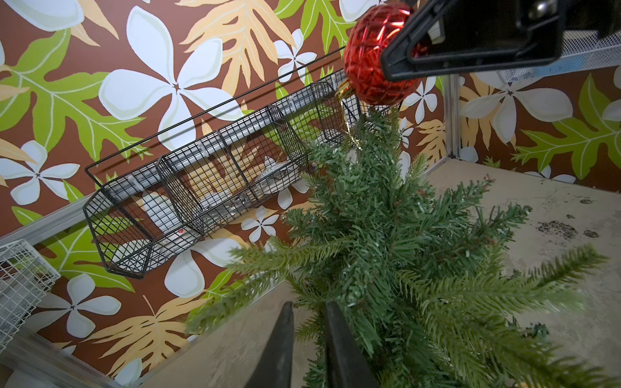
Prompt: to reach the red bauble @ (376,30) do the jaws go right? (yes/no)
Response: Yes.

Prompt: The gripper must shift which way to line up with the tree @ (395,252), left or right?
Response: right

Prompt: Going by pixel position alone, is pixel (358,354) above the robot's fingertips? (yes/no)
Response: No.

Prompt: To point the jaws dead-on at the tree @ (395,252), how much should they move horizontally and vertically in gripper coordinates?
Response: Right: 0.078 meters and down: 0.046 meters.

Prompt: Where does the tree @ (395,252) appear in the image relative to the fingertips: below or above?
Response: Above.

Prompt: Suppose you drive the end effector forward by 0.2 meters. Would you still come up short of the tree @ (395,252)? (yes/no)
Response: No.

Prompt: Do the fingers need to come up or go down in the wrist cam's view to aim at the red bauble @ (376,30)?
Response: up

